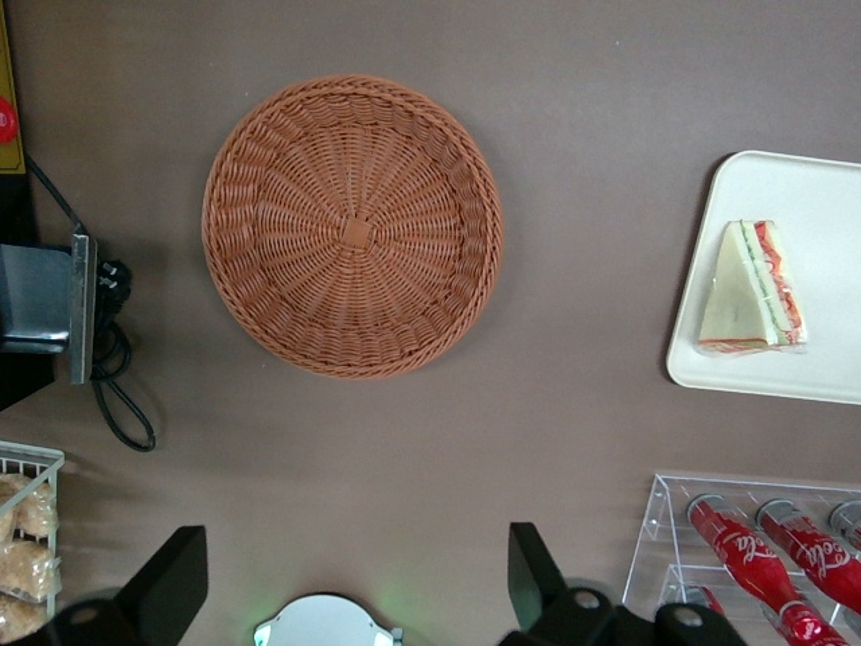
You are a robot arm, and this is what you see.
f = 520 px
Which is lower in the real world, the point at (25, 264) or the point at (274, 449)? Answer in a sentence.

Of the point at (25, 264) and the point at (274, 449), the point at (274, 449) is lower.

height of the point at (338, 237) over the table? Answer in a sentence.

Measured up from the table, the point at (338, 237) is at 1.8 centimetres.

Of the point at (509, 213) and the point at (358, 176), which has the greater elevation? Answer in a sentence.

Of the point at (509, 213) and the point at (358, 176), the point at (358, 176) is higher.

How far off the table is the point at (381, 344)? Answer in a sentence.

The point at (381, 344) is 3.0 centimetres above the table.

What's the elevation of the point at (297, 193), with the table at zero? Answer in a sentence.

Measured up from the table, the point at (297, 193) is at 1.7 centimetres.

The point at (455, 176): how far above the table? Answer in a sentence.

Relative to the table, the height of the point at (455, 176) is 2.6 centimetres.

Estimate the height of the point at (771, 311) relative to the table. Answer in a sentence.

Measured up from the table, the point at (771, 311) is at 8.7 centimetres.

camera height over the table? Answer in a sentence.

The camera is 56.9 centimetres above the table.

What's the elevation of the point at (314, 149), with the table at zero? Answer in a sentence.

Measured up from the table, the point at (314, 149) is at 1.6 centimetres.

